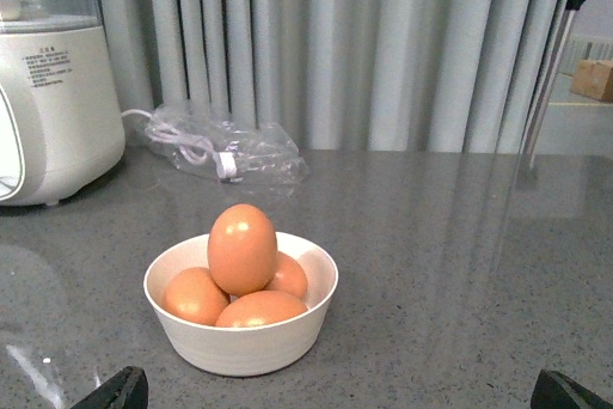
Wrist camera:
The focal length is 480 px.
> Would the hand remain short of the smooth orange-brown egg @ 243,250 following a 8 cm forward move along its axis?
Yep.
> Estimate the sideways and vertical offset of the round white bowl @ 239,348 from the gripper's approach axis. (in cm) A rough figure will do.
The in-plane displacement from the gripper axis to the round white bowl @ 239,348 amounts to 4 cm left and 9 cm down.
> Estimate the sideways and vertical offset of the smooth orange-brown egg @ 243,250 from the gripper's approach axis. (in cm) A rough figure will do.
It's 4 cm left and 6 cm down in the gripper's frame.
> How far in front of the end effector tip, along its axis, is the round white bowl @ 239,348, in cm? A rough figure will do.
It's 13 cm.
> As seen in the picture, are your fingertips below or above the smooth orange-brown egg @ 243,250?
The fingertips appear below the smooth orange-brown egg @ 243,250 in the picture.
